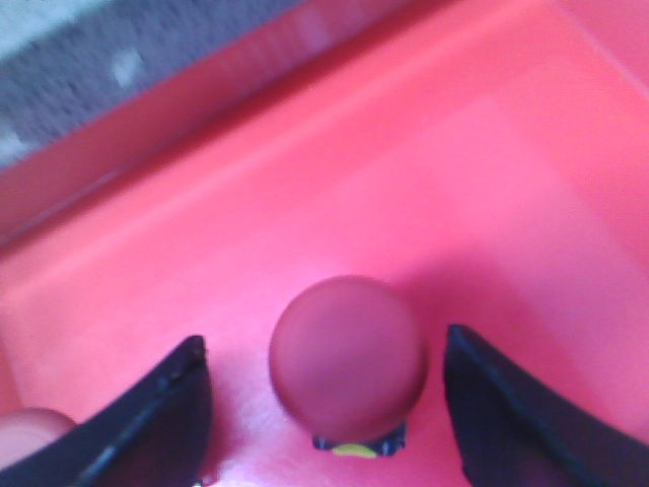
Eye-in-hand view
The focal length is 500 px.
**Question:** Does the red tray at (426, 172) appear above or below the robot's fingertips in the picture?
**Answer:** above

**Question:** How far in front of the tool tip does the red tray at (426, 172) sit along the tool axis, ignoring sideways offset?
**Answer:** 4.4 inches

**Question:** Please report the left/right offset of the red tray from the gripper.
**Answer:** 1.6 inches to the right

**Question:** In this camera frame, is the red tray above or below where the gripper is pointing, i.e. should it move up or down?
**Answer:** up

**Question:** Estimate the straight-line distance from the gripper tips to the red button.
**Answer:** 0.2 inches

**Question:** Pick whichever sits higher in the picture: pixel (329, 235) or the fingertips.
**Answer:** pixel (329, 235)

